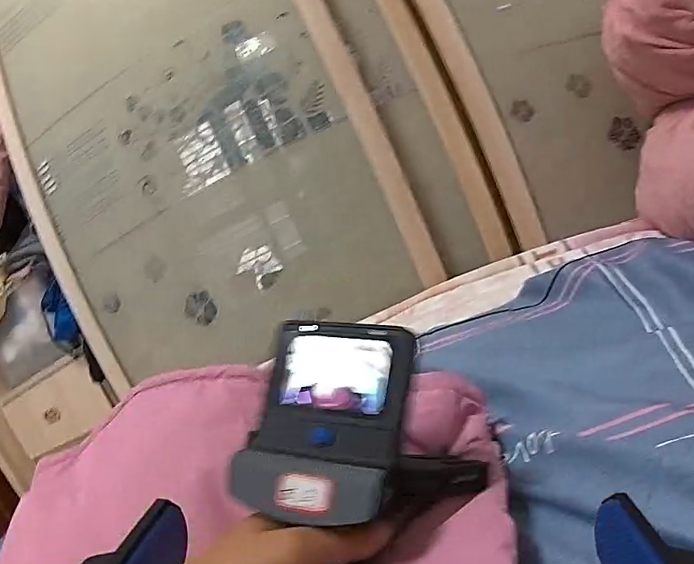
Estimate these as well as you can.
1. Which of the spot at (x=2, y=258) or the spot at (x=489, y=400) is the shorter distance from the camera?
The spot at (x=489, y=400).
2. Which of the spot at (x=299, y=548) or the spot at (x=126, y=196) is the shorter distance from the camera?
The spot at (x=299, y=548).
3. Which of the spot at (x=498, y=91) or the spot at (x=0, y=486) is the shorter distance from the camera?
The spot at (x=498, y=91).
